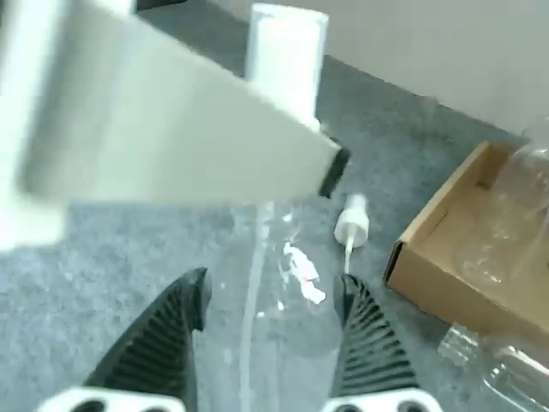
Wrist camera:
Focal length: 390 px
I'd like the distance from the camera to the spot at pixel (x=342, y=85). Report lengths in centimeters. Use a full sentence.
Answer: The estimated depth of the spot at pixel (x=342, y=85) from the camera is 45.6 centimetres.
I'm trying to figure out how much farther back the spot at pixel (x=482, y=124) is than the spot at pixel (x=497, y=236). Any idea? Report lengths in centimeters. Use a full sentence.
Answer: How much farther the spot at pixel (x=482, y=124) is than the spot at pixel (x=497, y=236) from the camera: 12.0 centimetres.
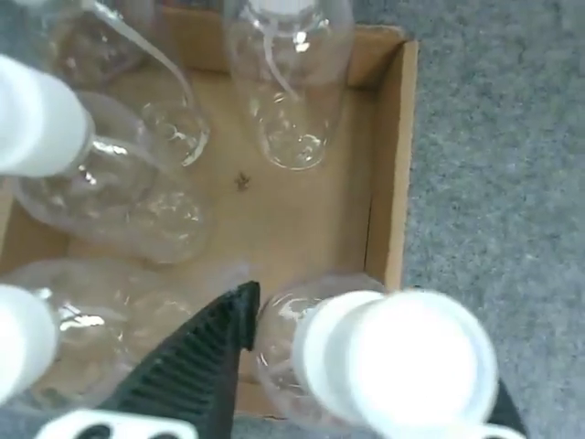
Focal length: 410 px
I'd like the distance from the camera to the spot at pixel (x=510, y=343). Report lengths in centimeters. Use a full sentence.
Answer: The estimated depth of the spot at pixel (x=510, y=343) from the camera is 18.7 centimetres.
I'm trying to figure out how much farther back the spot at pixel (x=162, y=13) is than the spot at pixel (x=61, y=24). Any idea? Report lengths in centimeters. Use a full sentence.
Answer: How much farther the spot at pixel (x=162, y=13) is than the spot at pixel (x=61, y=24) from the camera: 6.8 centimetres.
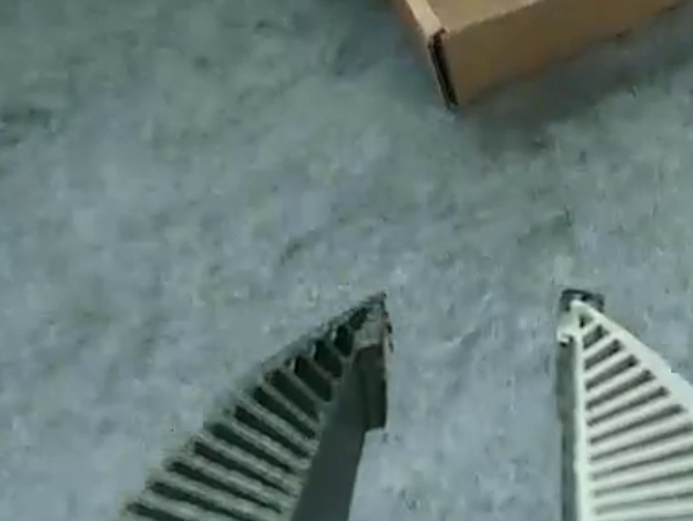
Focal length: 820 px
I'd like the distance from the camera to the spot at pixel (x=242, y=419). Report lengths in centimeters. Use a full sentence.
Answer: The estimated depth of the spot at pixel (x=242, y=419) from the camera is 10.4 centimetres.
